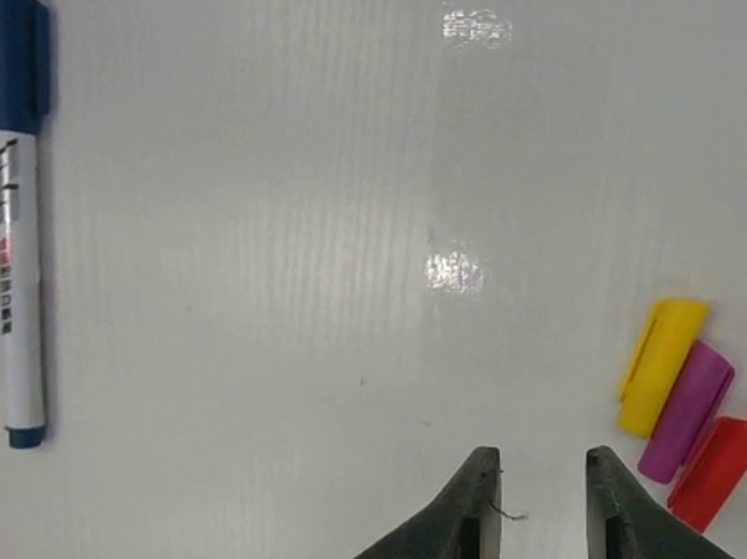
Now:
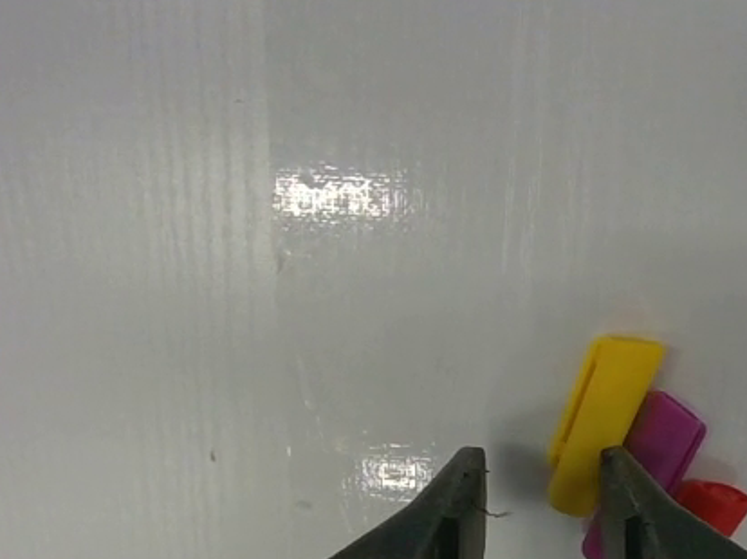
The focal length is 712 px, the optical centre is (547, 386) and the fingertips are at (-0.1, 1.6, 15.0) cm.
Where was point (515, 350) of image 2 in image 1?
[596, 308]
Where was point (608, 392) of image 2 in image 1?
[664, 343]
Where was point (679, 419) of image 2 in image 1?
[715, 364]
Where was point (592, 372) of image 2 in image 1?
[653, 327]
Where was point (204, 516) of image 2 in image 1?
[350, 429]
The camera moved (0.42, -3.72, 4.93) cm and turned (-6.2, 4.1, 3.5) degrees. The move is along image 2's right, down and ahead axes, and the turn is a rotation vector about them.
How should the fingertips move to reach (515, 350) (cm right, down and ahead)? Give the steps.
Match in image 1: (596, 308)
Lens distortion: small
Without the rotation = (596, 308) rotated by (6.2, -4.1, -3.5) degrees = (538, 228)
Disparity in y = 228 - 350 = -122 px
Pixels from centre = 228 - 386 = -158 px
Depth = (focal length * move down - pixels from centre * move ahead) / disparity = (712 * (-3.72) - (-158) * 4.93) / (-122) = (-2648.64 - (-778.94)) / (-122) = -1869.7 / (-122) = 15.3 cm
Right of the camera = (x - centre x) * depth / focal length = (515 - 547) * 15.3 / 712 = -0.7 cm
Down from the camera = (y - centre y) * depth / focal length = (350 - 386) * 15.3 / 712 = -0.8 cm
From the fingertips = (right, down, depth) - fingertips = (-0.7, -0.8, 15.3) - (-0.1, 1.6, 15.0) = (-0.6, -2.4, 0.3) cm
Would the fingertips close on that exact spot? no
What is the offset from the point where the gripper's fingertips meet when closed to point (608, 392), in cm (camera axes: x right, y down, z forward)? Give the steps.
Match in image 1: (664, 343)
Lens distortion: small
Without the rotation = (664, 343) rotated by (6.2, -4.1, -3.5) degrees = (608, 260)
Disparity in y = 260 - 392 = -132 px
Pixels from centre = 260 - 386 = -126 px
Depth = (focal length * move down - pixels from centre * move ahead) / disparity = (712 * (-3.72) - (-126) * 4.93) / (-132) = (-2648.64 - (-621.18)) / (-132) = -2027.46 / (-132) = 15.4 cm
Right of the camera = (x - centre x) * depth / focal length = (608 - 547) * 15.4 / 712 = 1.3 cm
Down from the camera = (y - centre y) * depth / focal length = (392 - 386) * 15.4 / 712 = 0.1 cm
From the fingertips = (right, down, depth) - fingertips = (1.3, 0.1, 15.4) - (-0.1, 1.6, 15.0) = (1.4, -1.5, 0.4) cm
Would the fingertips close on that exact spot? maybe
